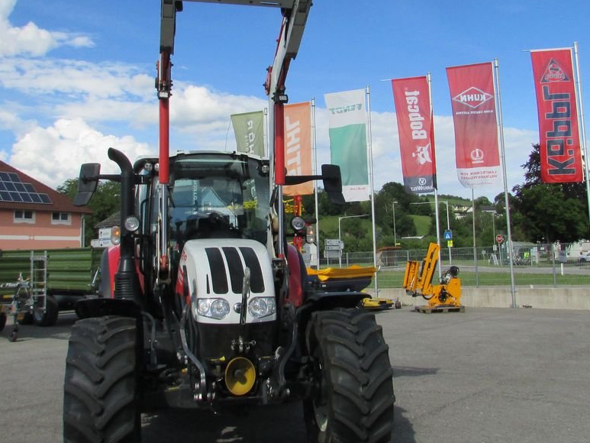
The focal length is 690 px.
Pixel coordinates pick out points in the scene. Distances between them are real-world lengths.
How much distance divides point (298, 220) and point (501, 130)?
15.2 meters

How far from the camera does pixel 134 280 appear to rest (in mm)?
6232

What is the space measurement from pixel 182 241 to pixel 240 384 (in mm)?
1773

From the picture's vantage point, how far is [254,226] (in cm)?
642

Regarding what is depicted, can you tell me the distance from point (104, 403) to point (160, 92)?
9.19 feet

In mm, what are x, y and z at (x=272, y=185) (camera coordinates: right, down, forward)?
(-217, -338, 6483)

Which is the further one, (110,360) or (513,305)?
(513,305)

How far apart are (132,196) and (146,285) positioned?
2.80ft

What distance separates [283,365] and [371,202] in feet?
63.5

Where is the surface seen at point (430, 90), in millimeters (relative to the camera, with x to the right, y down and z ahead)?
(4226, -4097, 21290)

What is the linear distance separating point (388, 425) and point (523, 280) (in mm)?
19059

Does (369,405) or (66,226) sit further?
(66,226)

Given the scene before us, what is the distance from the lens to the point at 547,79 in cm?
1909

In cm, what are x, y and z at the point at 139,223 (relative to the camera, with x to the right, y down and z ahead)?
(-142, 2, 624)

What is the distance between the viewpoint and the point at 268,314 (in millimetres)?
4984

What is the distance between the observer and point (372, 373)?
4.94 meters

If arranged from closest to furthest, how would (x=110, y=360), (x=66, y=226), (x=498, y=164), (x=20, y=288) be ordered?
(x=110, y=360)
(x=20, y=288)
(x=498, y=164)
(x=66, y=226)

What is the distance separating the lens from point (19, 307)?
1578 centimetres

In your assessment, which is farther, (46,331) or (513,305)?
(513,305)

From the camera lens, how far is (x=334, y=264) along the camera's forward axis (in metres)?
32.3

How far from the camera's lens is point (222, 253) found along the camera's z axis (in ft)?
17.0

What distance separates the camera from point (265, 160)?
6.65 metres

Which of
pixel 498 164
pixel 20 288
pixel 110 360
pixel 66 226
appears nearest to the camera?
pixel 110 360
